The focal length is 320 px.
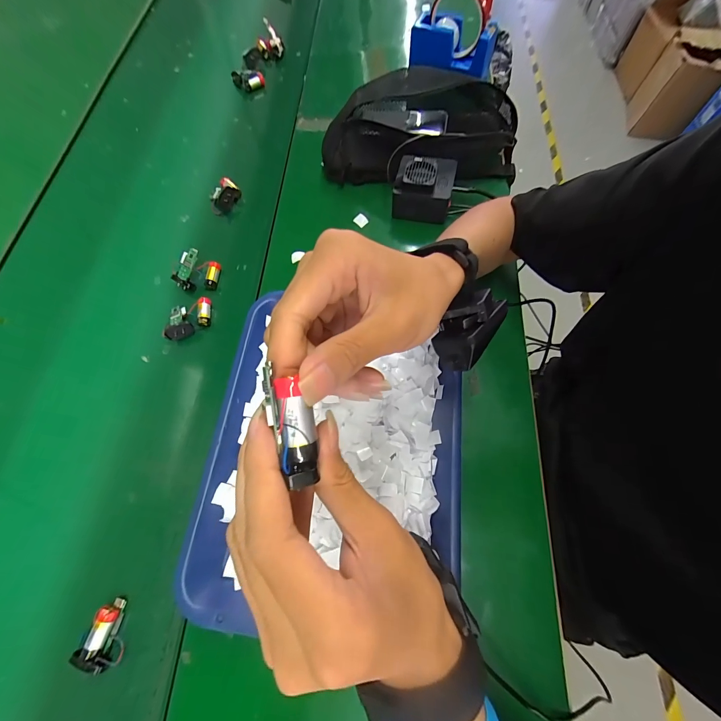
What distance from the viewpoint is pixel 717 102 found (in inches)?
49.26

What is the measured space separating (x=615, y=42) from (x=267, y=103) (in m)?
2.290

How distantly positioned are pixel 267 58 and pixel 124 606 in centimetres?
90.6

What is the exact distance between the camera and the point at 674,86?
4.622ft

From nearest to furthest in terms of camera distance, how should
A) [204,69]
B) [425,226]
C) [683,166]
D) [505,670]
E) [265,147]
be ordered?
[683,166]
[505,670]
[425,226]
[265,147]
[204,69]

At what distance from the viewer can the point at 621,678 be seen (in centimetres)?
32.9

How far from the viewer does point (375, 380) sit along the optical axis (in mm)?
168

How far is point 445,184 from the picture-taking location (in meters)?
0.423

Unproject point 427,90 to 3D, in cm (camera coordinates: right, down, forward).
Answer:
(9.3, -37.3, 43.7)

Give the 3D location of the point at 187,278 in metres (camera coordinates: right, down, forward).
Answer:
(-0.236, -0.111, 0.432)

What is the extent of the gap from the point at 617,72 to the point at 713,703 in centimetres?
261.5

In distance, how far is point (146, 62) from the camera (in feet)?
2.044

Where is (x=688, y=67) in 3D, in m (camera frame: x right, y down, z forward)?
(1.403, -1.252, 1.352)

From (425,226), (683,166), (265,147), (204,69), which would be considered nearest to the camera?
(683,166)

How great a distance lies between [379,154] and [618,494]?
0.503 m

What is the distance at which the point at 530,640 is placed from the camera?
0.953 feet

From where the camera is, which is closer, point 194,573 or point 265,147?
point 194,573

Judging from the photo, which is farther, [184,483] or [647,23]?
[647,23]

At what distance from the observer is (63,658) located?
29.4cm

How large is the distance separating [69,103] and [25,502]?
727mm

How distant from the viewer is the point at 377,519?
0.476 ft

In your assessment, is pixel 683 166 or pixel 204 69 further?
pixel 204 69

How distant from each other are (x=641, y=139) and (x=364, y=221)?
198.9 cm
